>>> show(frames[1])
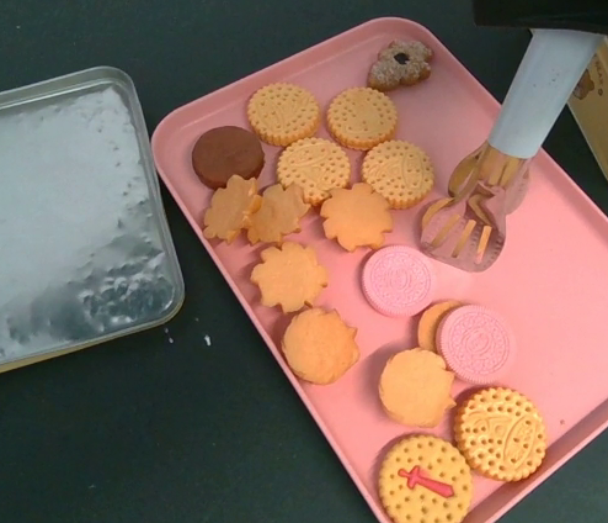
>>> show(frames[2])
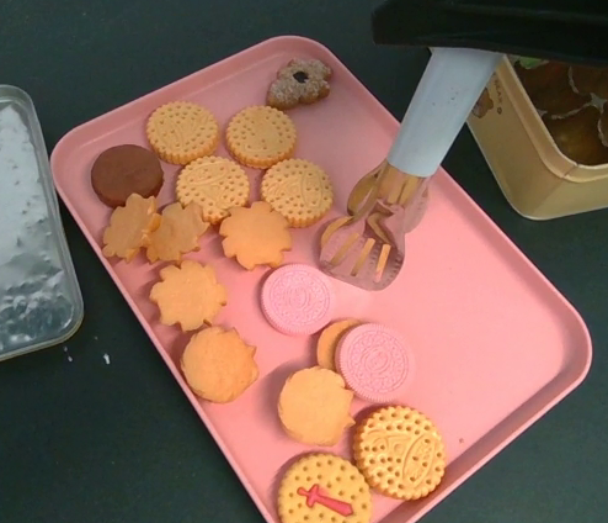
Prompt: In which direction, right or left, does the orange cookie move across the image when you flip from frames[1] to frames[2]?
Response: Left

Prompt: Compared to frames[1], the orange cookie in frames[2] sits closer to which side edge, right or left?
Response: Left

